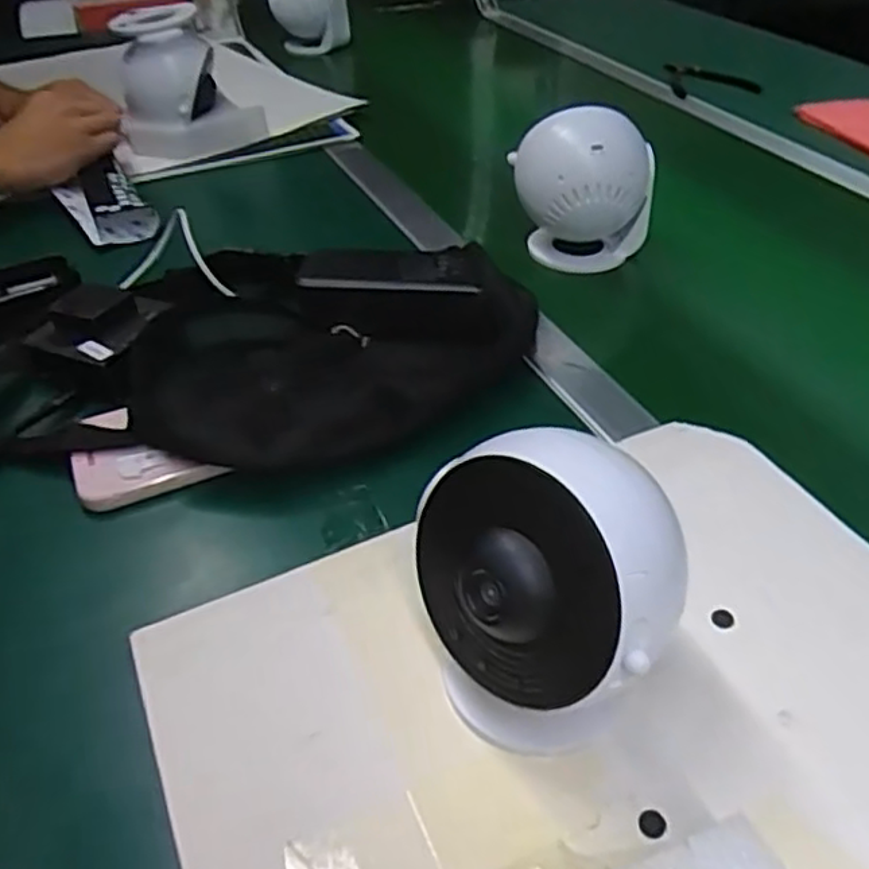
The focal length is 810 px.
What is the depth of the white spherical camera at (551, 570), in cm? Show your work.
Opposite edges: (547, 428), (547, 752)
Physical size ≈ 12.7 cm
Size in pixels = 752 − 428 = 324 px
Depth = focal length × physical size ÷ size in pixels = 810 × 12.7 ÷ 324 = 31.8 cm
